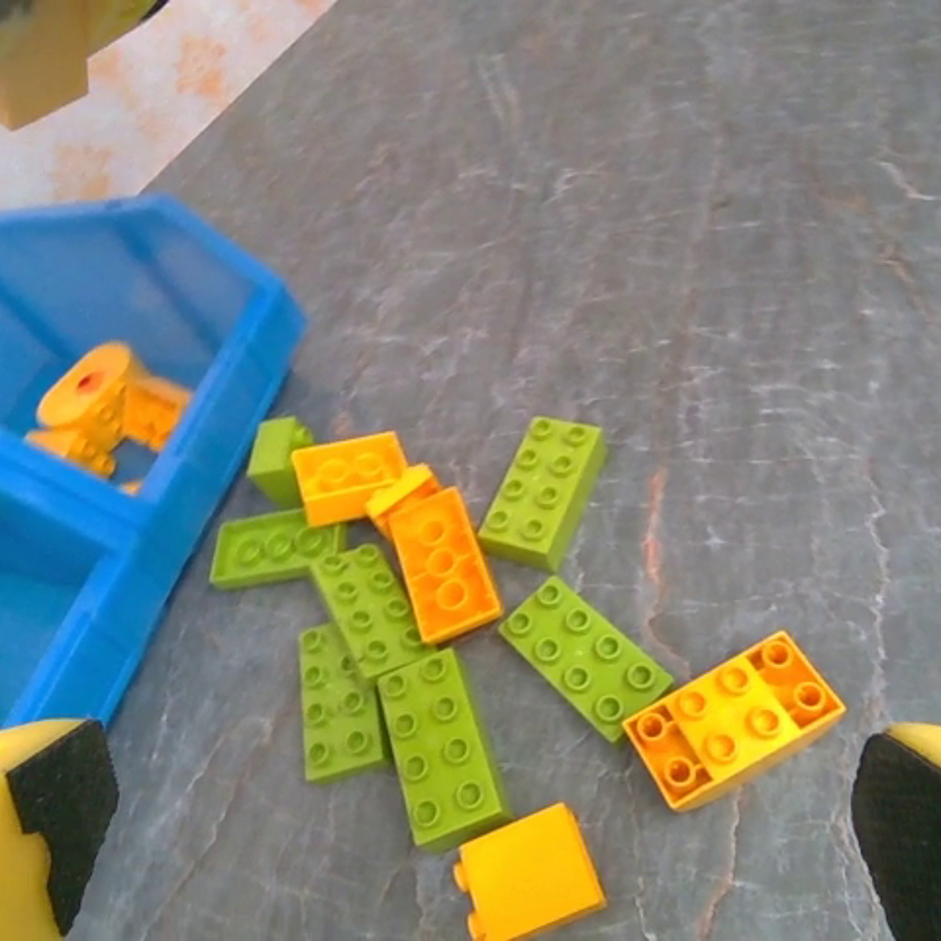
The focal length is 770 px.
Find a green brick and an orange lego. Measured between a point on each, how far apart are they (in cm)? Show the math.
Green brick: pixel (604, 675), depth ≈ 28.0 cm
Orange lego: pixel (747, 714), depth ≈ 24.9 cm
Difference in the image plane ≈ 4.2 cm
Depth difference = 28.0 - 24.9 = 3.1 cm
Total distance = √(difference in the image plane² + depth difference²) = √(4.2² + 3.1²) = 5.2 cm
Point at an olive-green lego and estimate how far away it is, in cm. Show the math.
Position in the image: (530, 524)
Edges: (514, 560), (574, 424)
Size in pixels = √((574 - 514)² + (560 - 424)²) = 149 px
Real size ≈ 6.5 cm
Distance from the camera = focal length · real size / size in pixels = 770 · 6.5 / 149 = 33.6 cm
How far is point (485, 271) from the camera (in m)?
0.44
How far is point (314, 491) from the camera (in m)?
0.35
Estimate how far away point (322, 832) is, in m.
0.29
